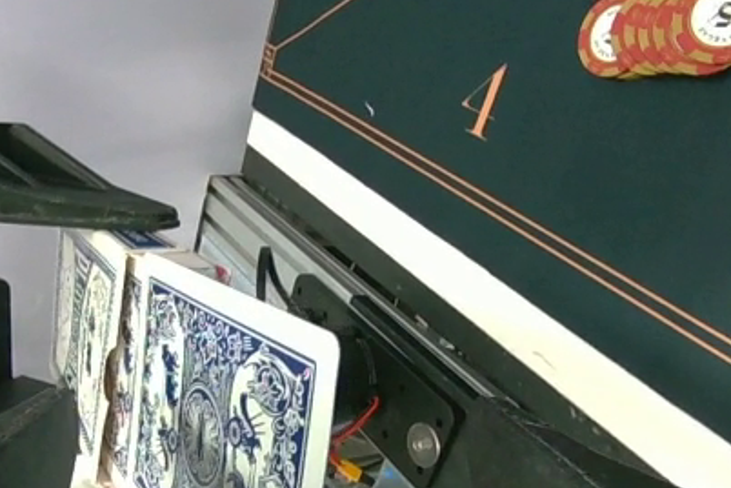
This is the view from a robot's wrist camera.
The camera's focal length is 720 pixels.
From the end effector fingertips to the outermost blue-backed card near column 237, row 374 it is two centimetres.
